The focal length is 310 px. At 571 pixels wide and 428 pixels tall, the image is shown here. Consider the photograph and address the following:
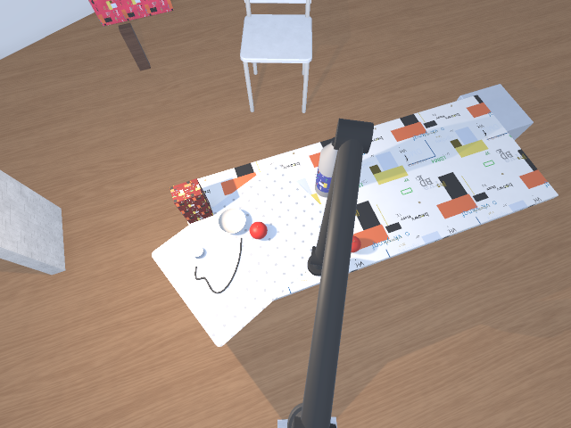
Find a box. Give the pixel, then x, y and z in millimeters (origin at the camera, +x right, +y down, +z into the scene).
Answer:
(191, 201), at (-323, -44, 1060)

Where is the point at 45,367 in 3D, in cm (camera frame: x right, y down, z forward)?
(-124.0, 79.6, 159.8)

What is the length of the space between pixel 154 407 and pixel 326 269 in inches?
59.02

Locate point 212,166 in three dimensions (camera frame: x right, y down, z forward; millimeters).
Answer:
(-492, -323, 2091)

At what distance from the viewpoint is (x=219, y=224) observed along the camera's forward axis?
46.16 inches

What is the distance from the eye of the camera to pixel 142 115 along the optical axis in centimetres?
227.3

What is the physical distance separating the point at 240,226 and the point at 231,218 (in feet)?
0.169

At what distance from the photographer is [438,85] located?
2379 millimetres

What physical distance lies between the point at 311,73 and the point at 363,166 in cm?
145.6

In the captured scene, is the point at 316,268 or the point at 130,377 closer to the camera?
the point at 316,268

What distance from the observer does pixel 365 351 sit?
1.621 m

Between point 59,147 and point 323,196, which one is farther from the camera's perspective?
point 59,147

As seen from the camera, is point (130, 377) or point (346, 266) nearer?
point (346, 266)

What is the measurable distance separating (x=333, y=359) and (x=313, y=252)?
20.46 inches

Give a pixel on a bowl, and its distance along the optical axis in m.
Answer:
(231, 220), 1.200 m

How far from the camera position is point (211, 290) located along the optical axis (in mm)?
1091

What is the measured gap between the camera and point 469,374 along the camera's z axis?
62.06 inches

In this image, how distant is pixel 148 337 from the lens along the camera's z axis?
1655mm

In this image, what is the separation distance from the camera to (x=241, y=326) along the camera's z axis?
41.16 inches
